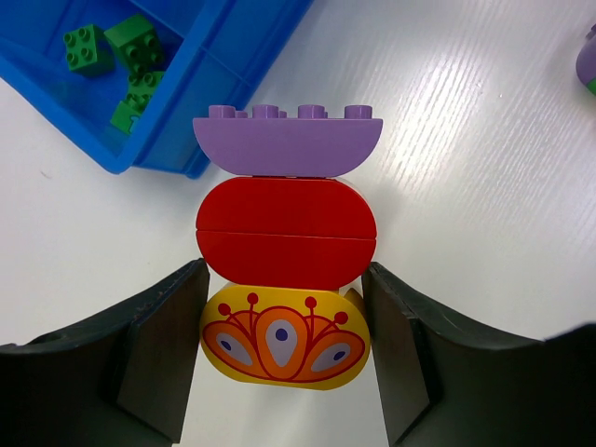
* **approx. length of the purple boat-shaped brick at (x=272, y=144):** 5.8 cm.
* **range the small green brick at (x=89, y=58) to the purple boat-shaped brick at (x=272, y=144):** 26.3 cm.
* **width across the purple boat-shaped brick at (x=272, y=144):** 1.8 cm.
